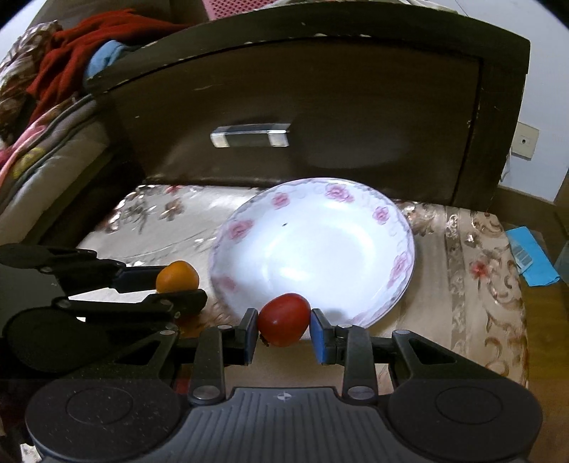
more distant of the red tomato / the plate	plate
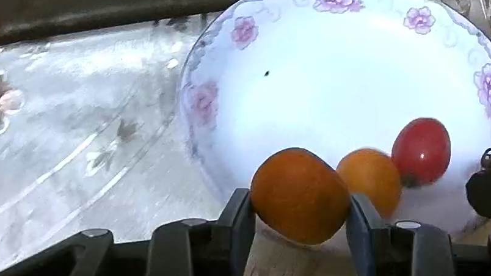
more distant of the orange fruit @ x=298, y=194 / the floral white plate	floral white plate
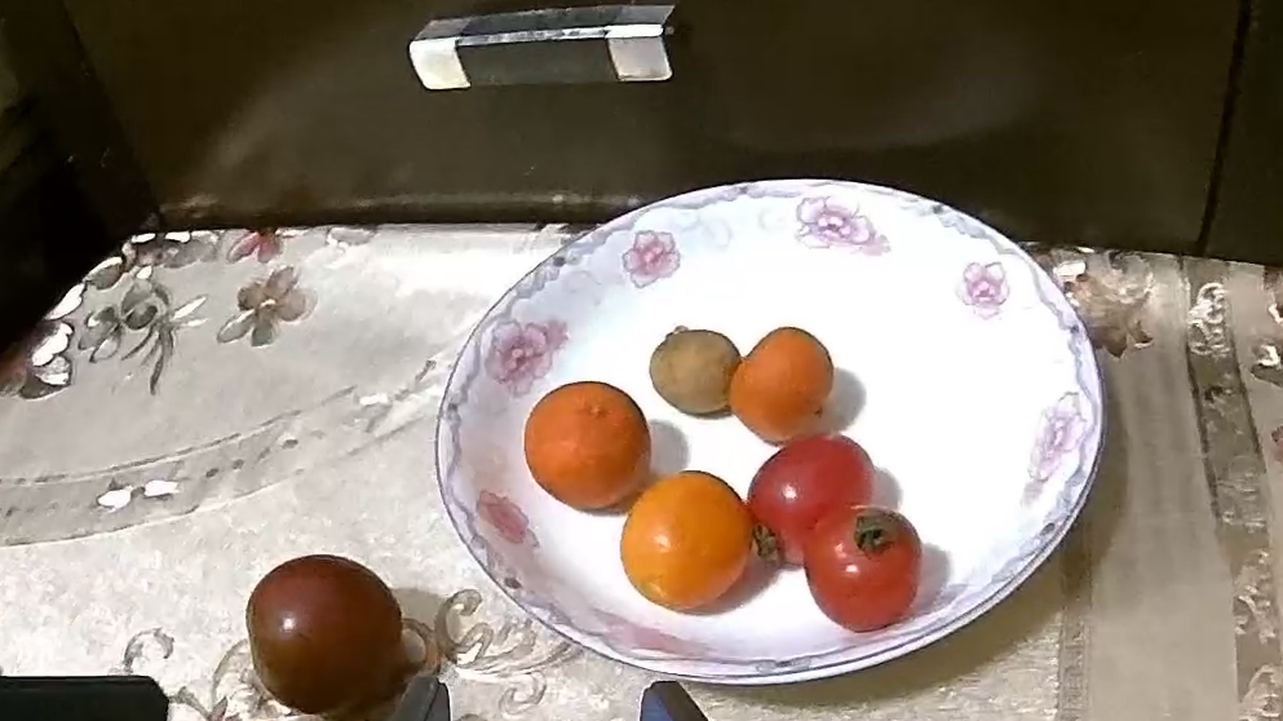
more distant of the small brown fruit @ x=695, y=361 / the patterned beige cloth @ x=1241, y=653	small brown fruit
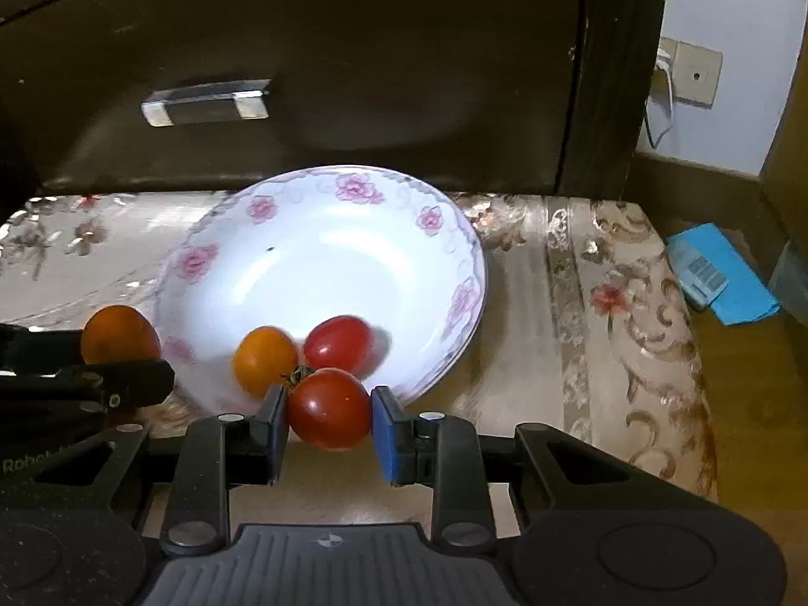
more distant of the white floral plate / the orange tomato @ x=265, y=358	white floral plate
